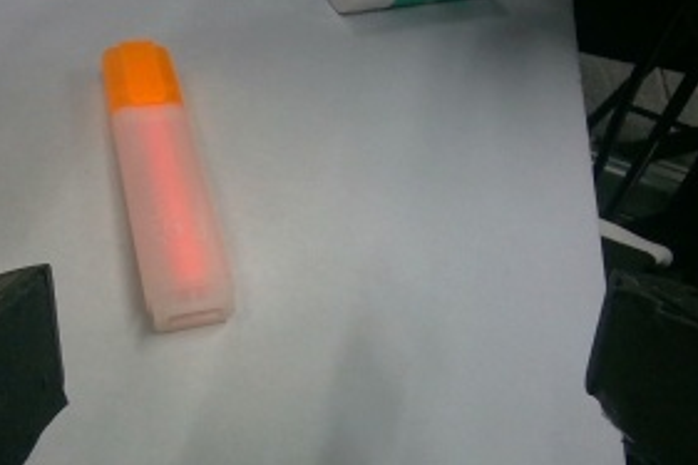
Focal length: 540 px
Input: Could a parallel gripper set to 40mm close around the highlighter at pixel (167, 202)? Yes or no?
Output: yes
Input: Please report the distance between the lens and the highlighter at pixel (167, 202). Reply in plain English.
Output: The camera is 164mm from the highlighter at pixel (167, 202).
